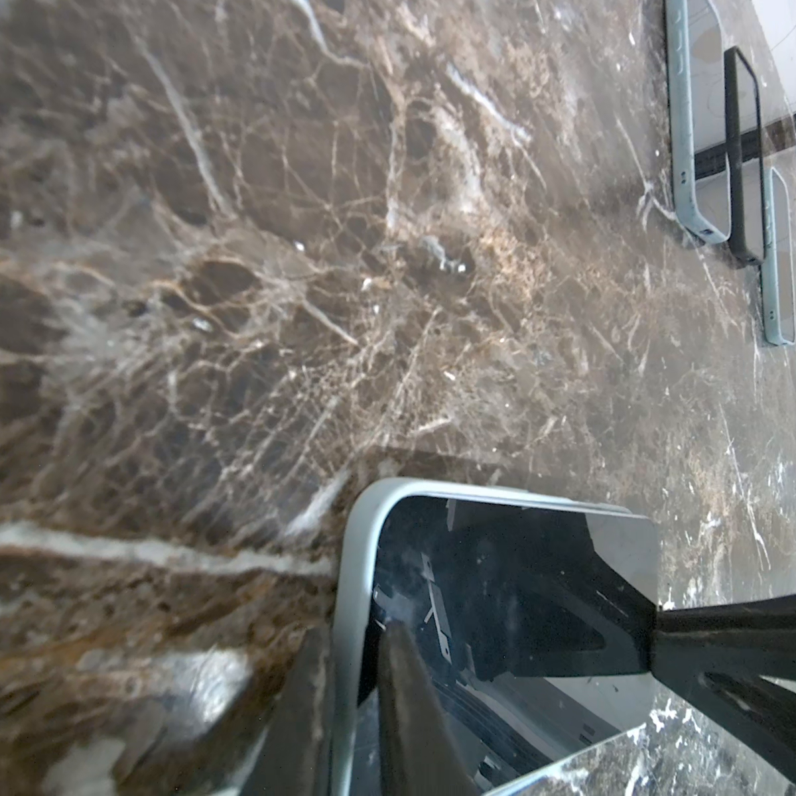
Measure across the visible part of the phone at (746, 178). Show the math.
Actual span ~ 16.0 cm
Edge pixels: (743, 53), (748, 262)
Span in the image = sqrt((748 - 743)**2 + (262 - 53)**2) = 209 px
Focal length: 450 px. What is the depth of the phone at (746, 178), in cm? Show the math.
Distance from the camera = focal length * actual span / span in the image = 450 * 16.0 / 209 = 34.4 cm
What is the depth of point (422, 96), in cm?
13.1
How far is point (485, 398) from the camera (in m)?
0.14
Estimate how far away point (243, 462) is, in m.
0.09
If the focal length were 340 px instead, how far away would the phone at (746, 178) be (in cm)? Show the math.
Distance from the camera = focal length * actual span / span in the image = 340 * 16.0 / 209 = 26.0 cm
